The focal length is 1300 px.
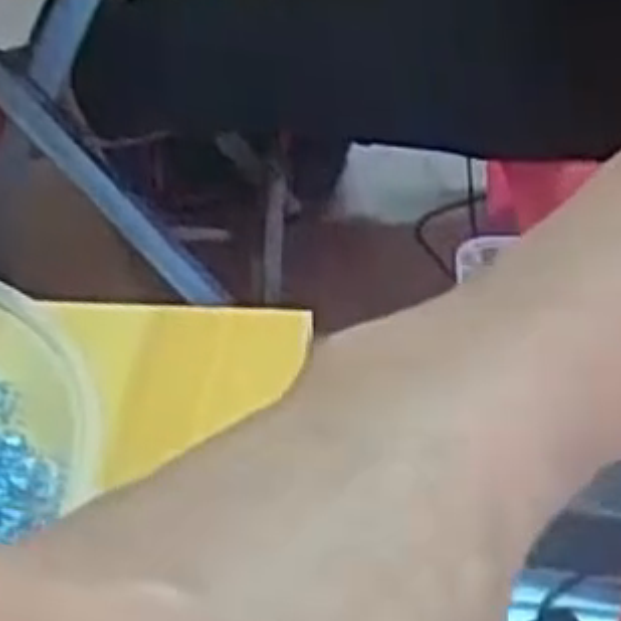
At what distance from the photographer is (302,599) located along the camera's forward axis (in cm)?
17.1

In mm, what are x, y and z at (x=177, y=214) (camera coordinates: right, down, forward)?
(-137, -100, 1360)

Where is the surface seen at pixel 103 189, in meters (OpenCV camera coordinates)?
(-0.168, -0.099, 1.074)

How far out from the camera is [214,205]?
1356mm

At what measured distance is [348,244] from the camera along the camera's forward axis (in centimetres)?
137.5

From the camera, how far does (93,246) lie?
4.295 ft

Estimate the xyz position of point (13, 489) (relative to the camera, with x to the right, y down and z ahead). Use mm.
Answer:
(-84, 51, 379)

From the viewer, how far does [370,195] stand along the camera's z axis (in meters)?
1.338

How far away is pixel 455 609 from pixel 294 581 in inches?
1.04

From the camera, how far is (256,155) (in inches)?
51.31

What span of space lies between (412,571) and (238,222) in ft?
3.934

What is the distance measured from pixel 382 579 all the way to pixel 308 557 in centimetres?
1.2

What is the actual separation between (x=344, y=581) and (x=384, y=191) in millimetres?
1174

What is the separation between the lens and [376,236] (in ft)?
4.499

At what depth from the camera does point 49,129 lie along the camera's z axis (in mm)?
1033

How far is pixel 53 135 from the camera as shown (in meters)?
1.035

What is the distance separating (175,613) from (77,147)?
0.918 metres
